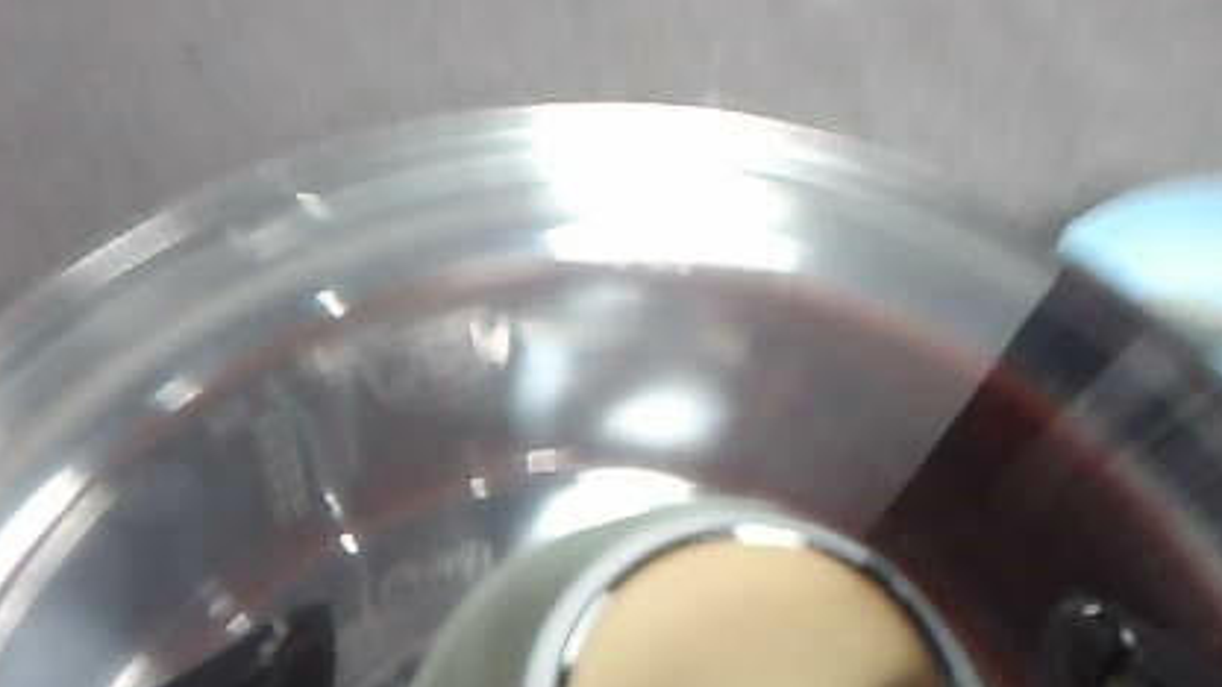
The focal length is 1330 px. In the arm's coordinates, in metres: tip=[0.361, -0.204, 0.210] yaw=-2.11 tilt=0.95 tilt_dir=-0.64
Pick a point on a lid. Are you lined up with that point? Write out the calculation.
Lid: pixel (409, 356)
Where the gripper would land if lowered vertically: (692, 644)
Offset right in the picture ~ -0.040 m
Offset up in the picture ~ 0.084 m
Picture right, in the arm's axes = (cos(yaw), sin(yaw)) = (cos(-2.11), sin(-2.11)) = (-0.513, -0.858)
Picture up, in the arm's axes = (-sin(yaw), cos(yaw)) = (0.858, -0.513)
Move = offset right * picture right + offset up * picture up = -0.040 * (-0.513, -0.858) + 0.084 * (0.858, -0.513) = (0.093, -0.009) m
New position = tip + move = (0.361, -0.204) + (0.093, -0.009) = (0.454, -0.213) m
Length of the move = sqrt(0.093**2 + (-0.009)**2) = 0.093 m
Lined up (within 0.02 m)? 0.093 >= 0.02, so no
